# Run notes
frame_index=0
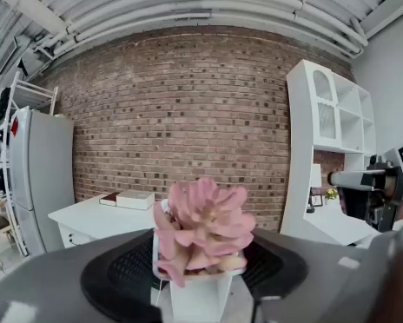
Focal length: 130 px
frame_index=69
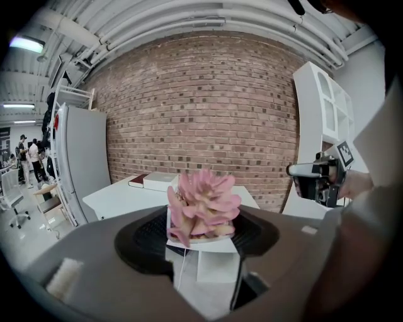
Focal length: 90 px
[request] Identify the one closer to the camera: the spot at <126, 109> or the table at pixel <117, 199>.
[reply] the table at pixel <117, 199>
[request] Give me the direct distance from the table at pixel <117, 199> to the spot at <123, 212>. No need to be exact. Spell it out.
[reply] seven inches
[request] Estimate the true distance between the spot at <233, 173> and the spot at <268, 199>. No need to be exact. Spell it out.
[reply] twenty inches
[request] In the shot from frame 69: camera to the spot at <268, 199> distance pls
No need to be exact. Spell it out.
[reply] thirty-two inches
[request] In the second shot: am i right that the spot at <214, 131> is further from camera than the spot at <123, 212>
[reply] yes
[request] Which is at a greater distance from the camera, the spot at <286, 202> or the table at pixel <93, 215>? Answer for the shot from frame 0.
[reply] the spot at <286, 202>
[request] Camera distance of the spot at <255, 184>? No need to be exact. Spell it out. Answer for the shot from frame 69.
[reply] thirty-two inches
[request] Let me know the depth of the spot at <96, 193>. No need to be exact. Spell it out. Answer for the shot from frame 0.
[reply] forty-three inches
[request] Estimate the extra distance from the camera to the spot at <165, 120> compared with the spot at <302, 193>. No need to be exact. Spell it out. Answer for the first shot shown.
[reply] ten inches
